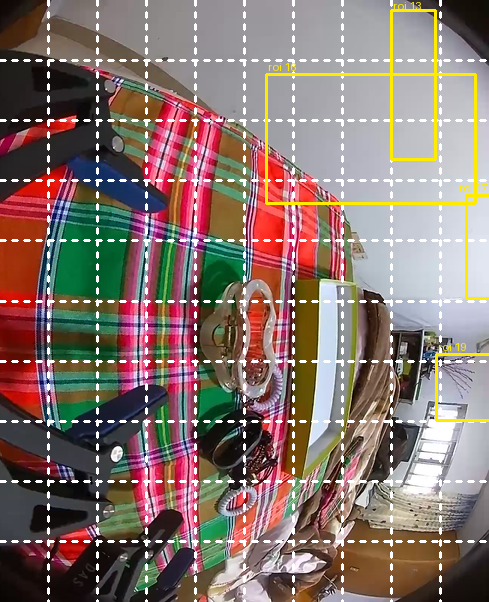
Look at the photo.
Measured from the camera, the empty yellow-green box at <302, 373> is 25 cm away.
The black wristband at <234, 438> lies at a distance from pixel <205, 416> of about 5 cm.
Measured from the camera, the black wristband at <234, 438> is 20 cm away.
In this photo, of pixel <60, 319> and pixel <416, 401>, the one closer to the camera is pixel <60, 319>.
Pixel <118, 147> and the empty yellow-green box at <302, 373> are 27 cm apart.
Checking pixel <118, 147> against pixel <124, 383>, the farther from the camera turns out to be pixel <124, 383>.
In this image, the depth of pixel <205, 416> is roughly 18 cm.
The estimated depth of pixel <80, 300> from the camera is 11 cm.
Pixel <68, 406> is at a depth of 10 cm.
